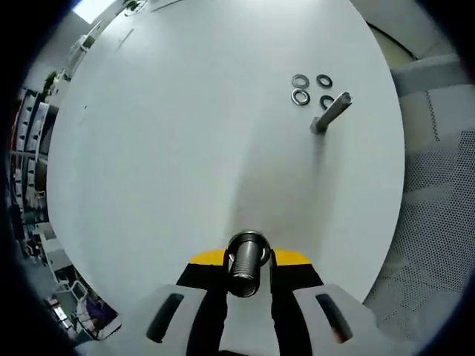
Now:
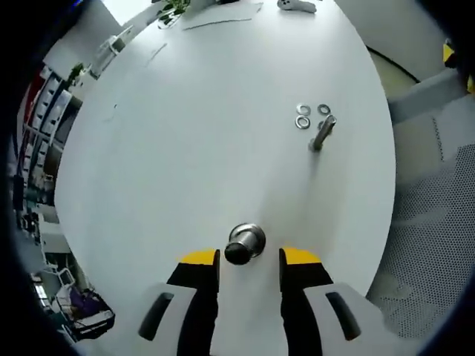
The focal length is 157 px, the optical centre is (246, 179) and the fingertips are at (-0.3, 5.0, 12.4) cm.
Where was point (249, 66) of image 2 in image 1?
[230, 37]
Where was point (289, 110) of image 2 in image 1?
[284, 83]
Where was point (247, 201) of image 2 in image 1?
[244, 195]
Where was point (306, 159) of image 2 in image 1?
[309, 144]
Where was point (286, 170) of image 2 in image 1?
[287, 158]
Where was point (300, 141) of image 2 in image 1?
[300, 120]
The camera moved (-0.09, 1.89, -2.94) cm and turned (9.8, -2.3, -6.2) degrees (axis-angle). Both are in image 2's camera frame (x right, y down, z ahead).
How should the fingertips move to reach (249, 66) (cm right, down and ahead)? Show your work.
Match in image 1: (230, 37)
Lens distortion: too large to triangulate
Estimated depth ≈ 21.3 cm
Right of the camera ≈ 0.5 cm
Down from the camera ≈ -19.0 cm
From the fingertips = (right, down, depth) - fingertips = (0.5, -19.0, 21.3) - (-0.3, 5.0, 12.4) = (0.8, -24.0, 8.9) cm
If I closed now, would that point be between the fingertips? no
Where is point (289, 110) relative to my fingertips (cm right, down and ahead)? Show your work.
Match in image 1: (284, 83)
Lens distortion: too large to triangulate
Estimated depth ≈ 18.5 cm
Right of the camera ≈ 5.6 cm
Down from the camera ≈ -9.1 cm
From the fingertips = (right, down, depth) - fingertips = (5.6, -9.1, 18.5) - (-0.3, 5.0, 12.4) = (5.9, -14.1, 6.1) cm
If I closed now, would that point be between the fingertips? no
